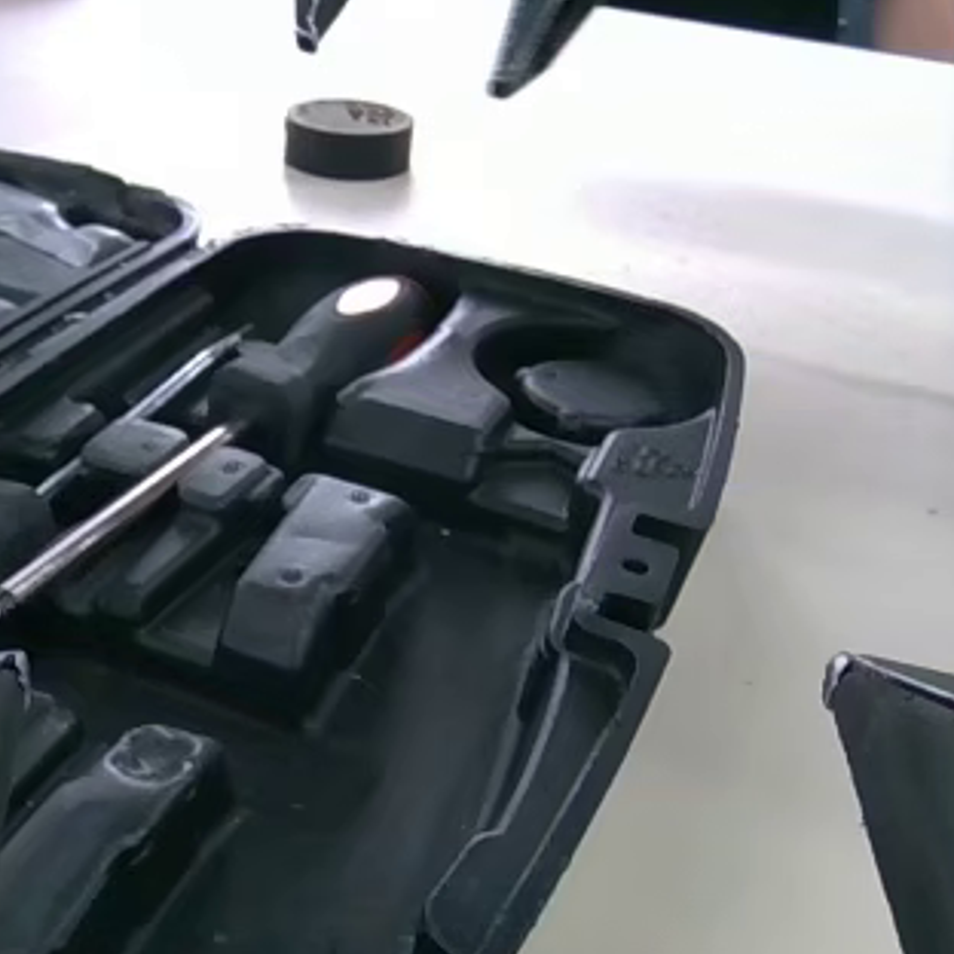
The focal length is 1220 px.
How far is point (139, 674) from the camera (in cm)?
21.2
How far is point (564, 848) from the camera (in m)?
0.155
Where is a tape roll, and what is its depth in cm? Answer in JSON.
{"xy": [353, 133], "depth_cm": 45.7}
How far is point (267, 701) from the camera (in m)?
0.204
